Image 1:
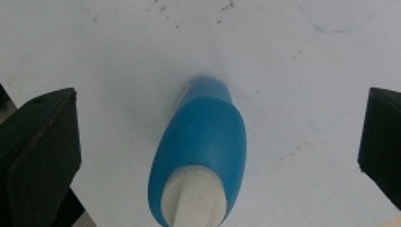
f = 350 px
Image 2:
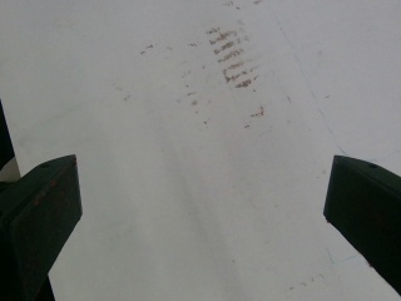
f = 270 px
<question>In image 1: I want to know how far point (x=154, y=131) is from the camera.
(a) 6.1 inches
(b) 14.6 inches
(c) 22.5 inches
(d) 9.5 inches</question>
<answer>b</answer>
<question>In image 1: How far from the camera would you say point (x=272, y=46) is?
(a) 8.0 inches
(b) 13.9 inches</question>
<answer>b</answer>
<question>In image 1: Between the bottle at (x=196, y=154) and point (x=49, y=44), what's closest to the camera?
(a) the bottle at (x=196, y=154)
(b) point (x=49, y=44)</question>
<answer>a</answer>
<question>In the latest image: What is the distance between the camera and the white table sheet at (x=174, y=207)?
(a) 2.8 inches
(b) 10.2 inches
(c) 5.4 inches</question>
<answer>b</answer>
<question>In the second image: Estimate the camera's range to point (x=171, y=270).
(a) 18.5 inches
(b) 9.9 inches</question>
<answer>b</answer>
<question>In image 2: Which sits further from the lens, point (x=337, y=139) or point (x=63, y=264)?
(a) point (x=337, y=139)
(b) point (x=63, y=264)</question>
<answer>a</answer>
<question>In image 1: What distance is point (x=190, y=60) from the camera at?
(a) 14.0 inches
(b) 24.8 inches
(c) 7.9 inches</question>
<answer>a</answer>
